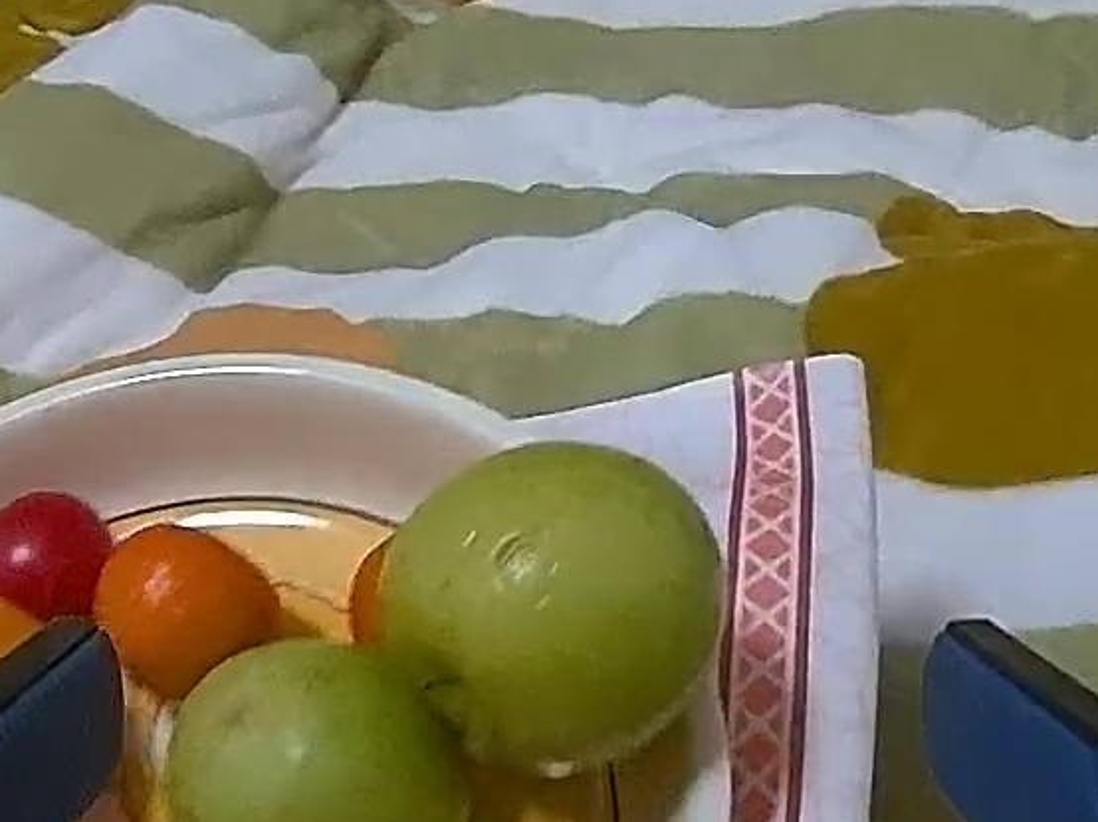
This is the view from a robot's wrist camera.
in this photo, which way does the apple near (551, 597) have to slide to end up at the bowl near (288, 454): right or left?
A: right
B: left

B

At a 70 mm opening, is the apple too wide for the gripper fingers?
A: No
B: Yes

A

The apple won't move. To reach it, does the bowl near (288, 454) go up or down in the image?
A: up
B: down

B

